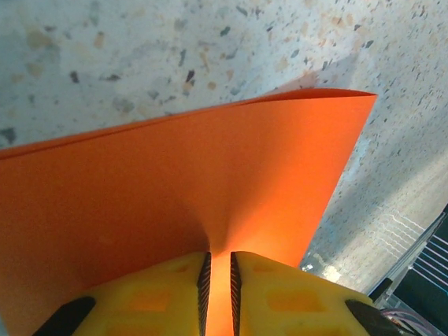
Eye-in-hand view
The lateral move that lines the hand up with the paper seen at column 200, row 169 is 4 millimeters to the left.
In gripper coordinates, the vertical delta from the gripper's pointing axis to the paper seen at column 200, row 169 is 38 millimeters up.
